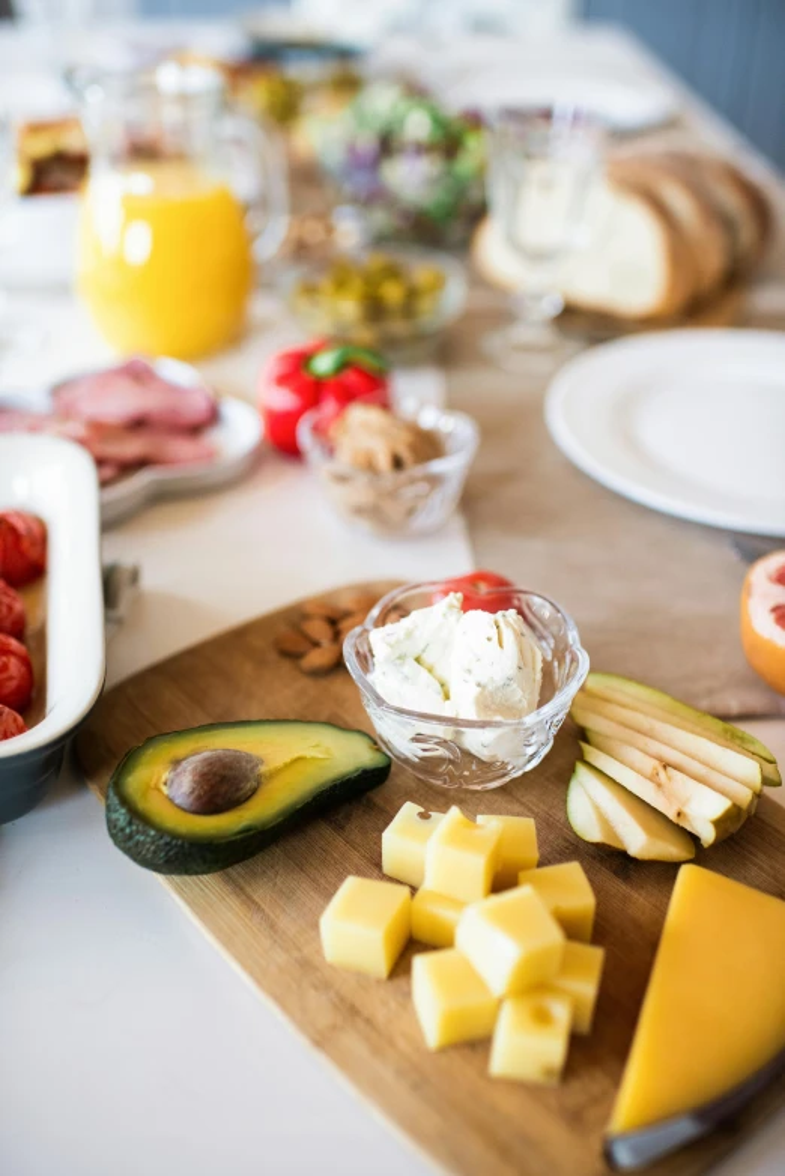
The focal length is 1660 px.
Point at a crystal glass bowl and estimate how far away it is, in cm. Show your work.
Location: (472, 737)
Edge pixels: (370, 716), (581, 683)
Size in the image = sqrt((581 - 370)^2 + (716 - 683)^2) = 214 px
True size ≈ 9.1 cm
Depth = focal length * true size / size in the image = 1660 * 9.1 / 214 = 70.6 cm
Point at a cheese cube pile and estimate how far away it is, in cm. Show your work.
Location: (477, 937)
Edge pixels: (384, 850), (588, 1030)
Size in the image = sqrt((588 - 384)^2 + (1030 - 850)^2) = 272 px
True size ≈ 10.3 cm
Depth = focal length * true size / size in the image = 1660 * 10.3 / 272 = 62.9 cm
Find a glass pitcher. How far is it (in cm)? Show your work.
Location: (173, 209)
Edge pixels: (173, 62), (176, 357)
Size in the image = sqrt((176 - 173)^2 + (357 - 62)^2) = 295 px
True size ≈ 18.3 cm
Depth = focal length * true size / size in the image = 1660 * 18.3 / 295 = 103.0 cm
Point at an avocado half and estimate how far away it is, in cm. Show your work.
Location: (260, 796)
Edge pixels: (107, 823), (381, 751)
Size in the image = sqrt((381 - 107)^2 + (823 - 751)^2) = 283 px
True size ≈ 11.5 cm
Depth = focal length * true size / size in the image = 1660 * 11.5 / 283 = 67.5 cm
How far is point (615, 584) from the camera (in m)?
0.85
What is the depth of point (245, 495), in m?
0.93
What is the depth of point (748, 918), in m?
0.64
